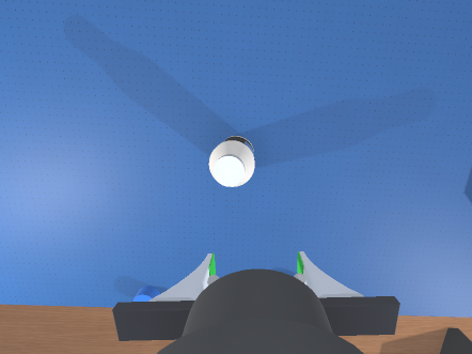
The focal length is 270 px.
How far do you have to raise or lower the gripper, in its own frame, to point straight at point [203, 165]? 1.7 centimetres up
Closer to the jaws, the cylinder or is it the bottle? the bottle
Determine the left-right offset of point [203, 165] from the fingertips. 7.2 centimetres to the left
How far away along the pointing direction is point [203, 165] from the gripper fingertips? 24.0 centimetres
